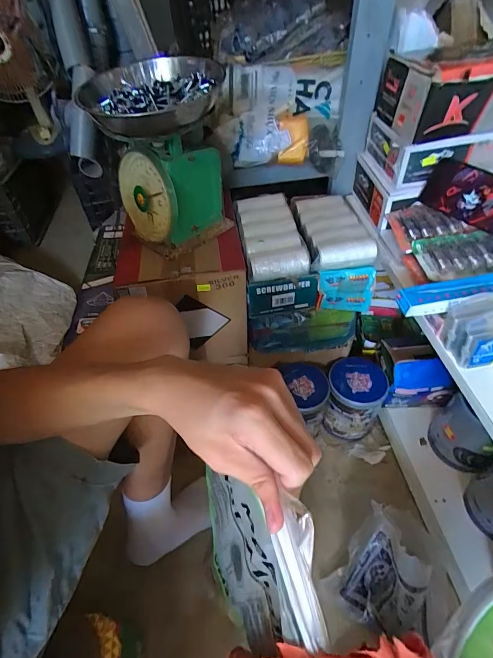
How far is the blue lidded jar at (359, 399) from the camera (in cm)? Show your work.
Endpoints: (354, 356), (354, 441)
True size ≈ 18.1 cm
Size in pixels = 441 - 356 = 85 px
Focal length ≈ 350 px
Distance = focal length × true size / size in pixels = 350 × 18.1 / 85 = 74.5 cm
